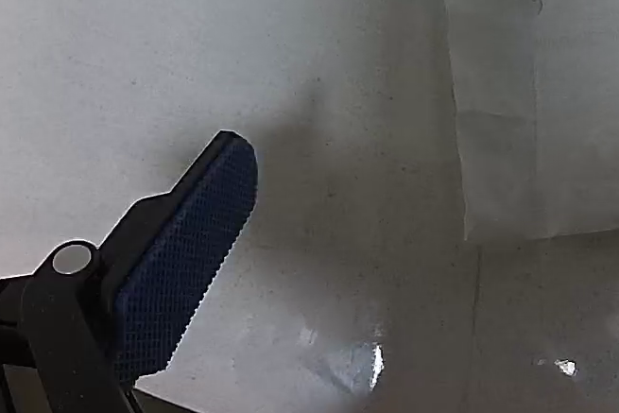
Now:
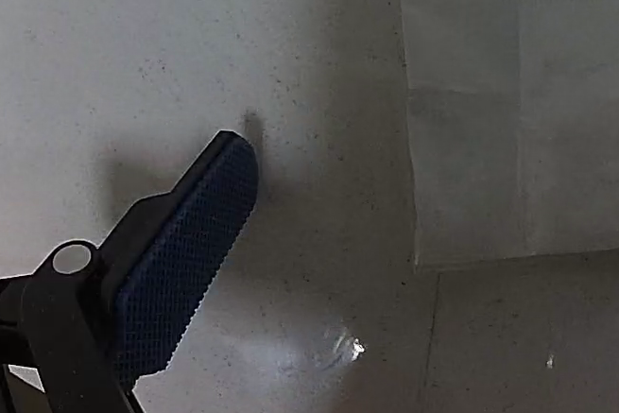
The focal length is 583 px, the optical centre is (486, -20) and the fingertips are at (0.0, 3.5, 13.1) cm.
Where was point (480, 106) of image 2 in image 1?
[509, 125]
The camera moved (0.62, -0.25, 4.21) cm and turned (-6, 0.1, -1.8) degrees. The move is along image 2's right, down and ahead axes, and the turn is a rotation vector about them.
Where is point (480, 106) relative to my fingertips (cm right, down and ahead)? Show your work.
Same point in image 1: (509, 125)
Lens distortion: small
With the camera's turn undone = (509, 125) rotated by (6, -0.1, 1.8) degrees = (504, 62)
Parallax in y = 62 - 106 = -44 px
Pixels from centre = 62 - (-20) = 82 px
Depth = (focal length * move down - pixels from centre * move ahead) / parallax = (583 * (-0.25) - 82 * 4.21) / (-44) = (-145.75 - 345.22) / (-44) = -490.97 / (-44) = 11.2 cm
Right of the camera = (x - centre x) * depth / focal length = (480 - 486) * 11.2 / 583 = -0.1 cm
Down from the camera = (y - centre y) * depth / focal length = (106 - (-20)) * 11.2 / 583 = 2.4 cm
Offset = (right, down, depth) - fingertips = (-0.1, 2.4, 11.2) - (0.0, 3.5, 13.1) = (-0.1, -1.1, -1.9) cm
Is that point where the fingertips would close? maybe
